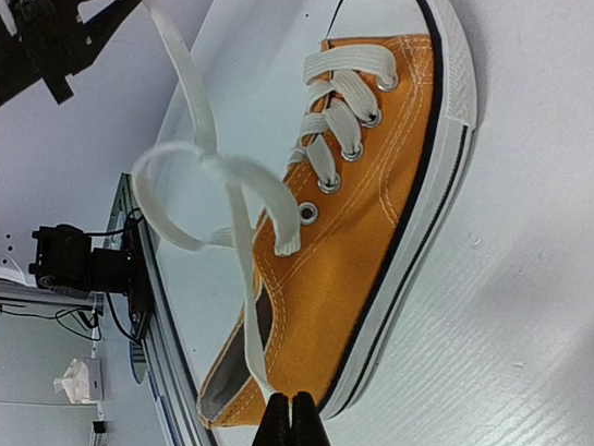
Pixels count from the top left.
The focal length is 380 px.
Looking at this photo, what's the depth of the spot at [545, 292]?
121 millimetres
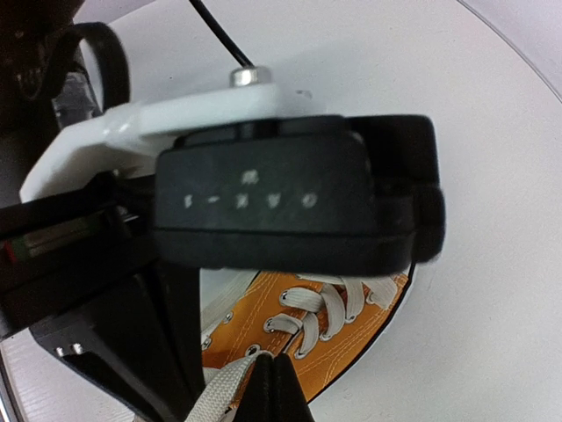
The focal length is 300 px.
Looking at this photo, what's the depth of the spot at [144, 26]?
318 millimetres
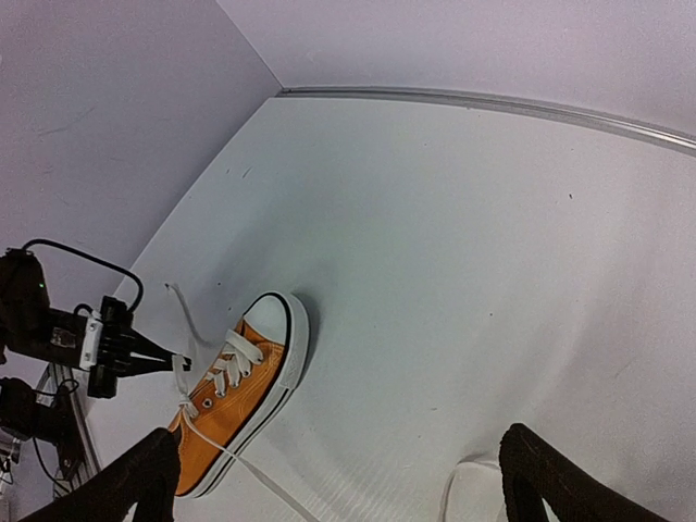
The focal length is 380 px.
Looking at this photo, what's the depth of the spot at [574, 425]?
212 millimetres
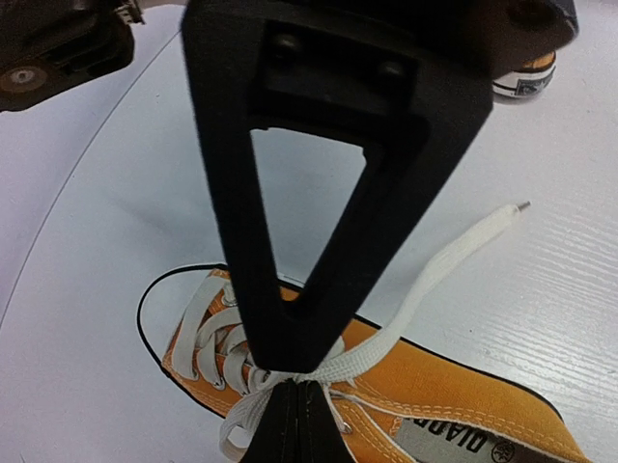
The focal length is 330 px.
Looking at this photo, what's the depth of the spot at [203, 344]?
147 millimetres
